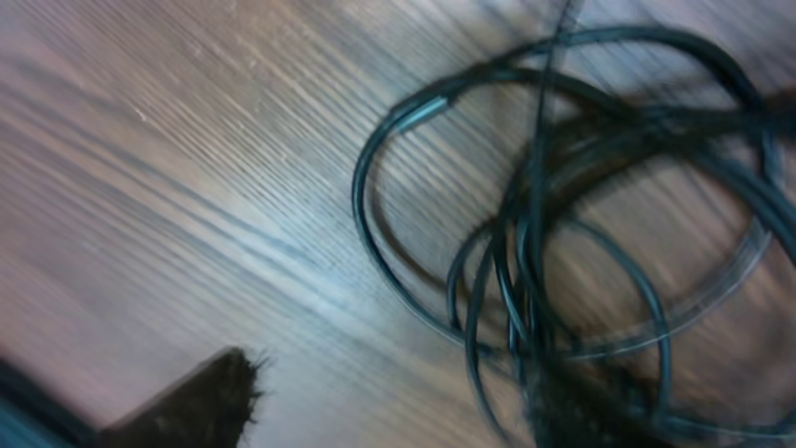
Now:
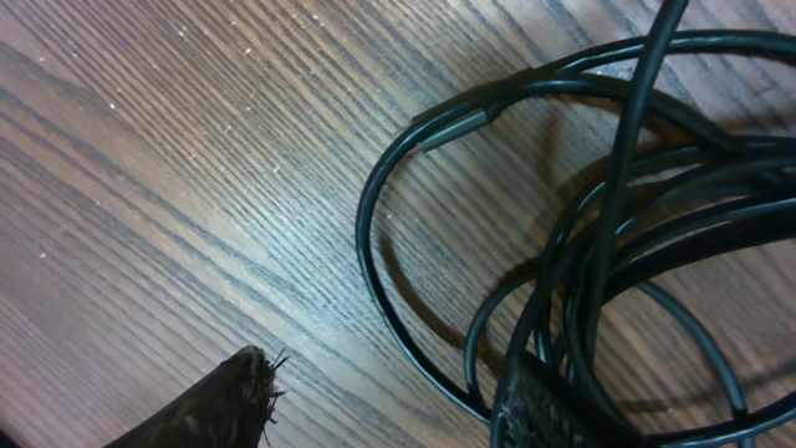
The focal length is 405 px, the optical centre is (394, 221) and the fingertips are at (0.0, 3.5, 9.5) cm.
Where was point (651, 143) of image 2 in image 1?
[576, 115]
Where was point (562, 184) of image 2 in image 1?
[513, 153]
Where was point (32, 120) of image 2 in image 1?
[76, 134]
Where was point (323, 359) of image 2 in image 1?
[332, 313]
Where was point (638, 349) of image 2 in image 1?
[583, 281]
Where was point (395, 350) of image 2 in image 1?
[391, 300]
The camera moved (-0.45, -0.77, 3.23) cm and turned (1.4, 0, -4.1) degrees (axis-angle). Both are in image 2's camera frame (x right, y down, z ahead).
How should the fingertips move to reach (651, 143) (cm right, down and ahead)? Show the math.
Match in image 1: (576, 115)
Lens distortion: small
Corrected for the turn = (576, 115) rotated by (-1.4, 0, 4.1) degrees = (582, 139)
Disparity in x = 582 − 651 = -69 px
Pixels from centre = 582 − 394 = 188 px
Depth = (focal length × move right − pixels from centre × move ahead) / disparity = (405 × (-0.45) − 188 × 3.23) / (-69) = (-182.25 − 607.24) / (-69) = -789.49 / (-69) = 11.4 cm
Right of the camera = (x − centre x) × depth / focal length = (651 − 394) × 11.4 / 405 = 7.2 cm
Down from the camera = (y − centre y) × depth / focal length = (143 − 221) × 11.4 / 405 = -2.2 cm
From the fingertips = (right, down, depth) − fingertips = (7.2, -2.2, 11.4) − (0.0, 3.5, 9.5) = (7.2, -5.7, 1.9) cm
Between the fingers? no
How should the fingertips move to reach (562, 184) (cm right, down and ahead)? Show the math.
Match in image 1: (513, 153)
Lens distortion: small
Corrected for the turn = (513, 153) rotated by (-1.4, 0, 4.1) degrees = (517, 172)
Disparity in x = 517 − 562 = -45 px
Pixels from centre = 517 − 394 = 123 px
Depth = (focal length × move right − pixels from centre × move ahead) / disparity = (405 × (-0.45) − 123 × 3.23) / (-45) = (-182.25 − 397.29) / (-45) = -579.54 / (-45) = 12.9 cm
Right of the camera = (x − centre x) × depth / focal length = (562 − 394) × 12.9 / 405 = 5.4 cm
Down from the camera = (y − centre y) × depth / focal length = (184 − 221) × 12.9 / 405 = -1.2 cm
From the fingertips = (right, down, depth) − fingertips = (5.4, -1.2, 12.9) − (0.0, 3.5, 9.5) = (5.4, -4.7, 3.4) cm
Between the fingers? no
